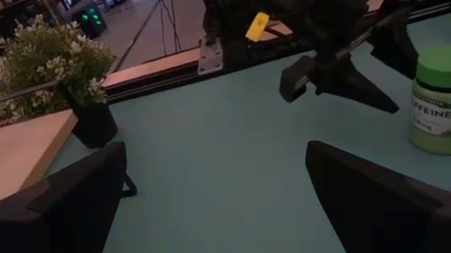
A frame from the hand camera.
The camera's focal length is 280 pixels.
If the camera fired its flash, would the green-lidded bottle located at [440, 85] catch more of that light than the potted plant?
Yes.
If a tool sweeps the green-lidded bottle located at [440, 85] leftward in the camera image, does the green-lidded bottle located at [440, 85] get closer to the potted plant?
Yes.
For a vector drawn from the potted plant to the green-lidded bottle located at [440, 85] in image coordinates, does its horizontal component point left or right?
Right.
